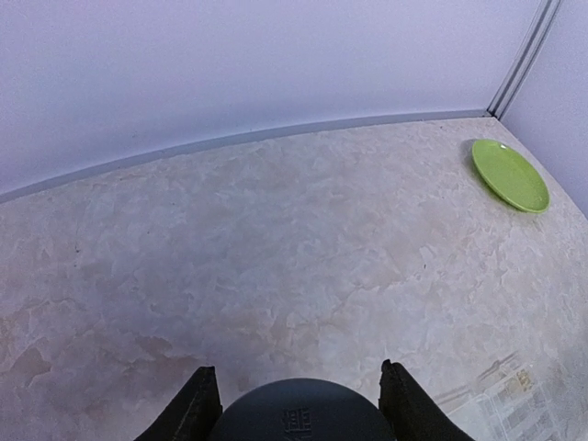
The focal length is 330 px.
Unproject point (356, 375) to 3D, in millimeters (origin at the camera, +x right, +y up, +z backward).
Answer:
(47, -117, -226)

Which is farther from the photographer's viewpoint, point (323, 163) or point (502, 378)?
point (323, 163)

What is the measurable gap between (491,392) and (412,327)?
10.0 cm

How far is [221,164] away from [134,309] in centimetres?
17.8

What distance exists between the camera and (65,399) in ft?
0.57

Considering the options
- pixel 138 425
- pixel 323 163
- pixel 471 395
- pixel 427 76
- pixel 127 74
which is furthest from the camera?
pixel 427 76

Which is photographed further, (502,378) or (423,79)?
(423,79)

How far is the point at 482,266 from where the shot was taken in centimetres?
31.0

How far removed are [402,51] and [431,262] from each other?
30.0cm

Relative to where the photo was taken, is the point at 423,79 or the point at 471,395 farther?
the point at 423,79

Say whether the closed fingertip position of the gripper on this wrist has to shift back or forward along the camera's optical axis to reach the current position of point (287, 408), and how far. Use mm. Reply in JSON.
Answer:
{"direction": "back", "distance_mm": 19}

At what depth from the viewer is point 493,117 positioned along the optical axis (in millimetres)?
551

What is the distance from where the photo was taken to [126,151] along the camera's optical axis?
1.138 feet

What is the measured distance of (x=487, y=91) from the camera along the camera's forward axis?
0.56 m

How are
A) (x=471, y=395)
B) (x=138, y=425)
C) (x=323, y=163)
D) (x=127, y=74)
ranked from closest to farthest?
1. (x=138, y=425)
2. (x=471, y=395)
3. (x=127, y=74)
4. (x=323, y=163)

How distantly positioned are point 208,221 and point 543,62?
0.69 m

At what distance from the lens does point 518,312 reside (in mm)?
279

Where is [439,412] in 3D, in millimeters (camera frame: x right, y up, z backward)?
(34, -46, -63)

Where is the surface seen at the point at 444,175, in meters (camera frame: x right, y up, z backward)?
(0.197, 0.061, -0.395)

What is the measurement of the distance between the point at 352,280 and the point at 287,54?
0.854 ft

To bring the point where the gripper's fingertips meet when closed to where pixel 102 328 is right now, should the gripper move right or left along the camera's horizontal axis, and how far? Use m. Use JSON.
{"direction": "left", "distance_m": 0.152}

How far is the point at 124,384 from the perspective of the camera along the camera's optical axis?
193 mm

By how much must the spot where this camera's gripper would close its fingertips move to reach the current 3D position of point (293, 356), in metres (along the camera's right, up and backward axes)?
(-0.002, -0.050, -0.135)

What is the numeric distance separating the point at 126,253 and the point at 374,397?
9.33 inches

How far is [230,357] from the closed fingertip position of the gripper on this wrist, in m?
0.14

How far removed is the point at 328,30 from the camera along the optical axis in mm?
337

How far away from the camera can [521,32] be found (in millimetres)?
444
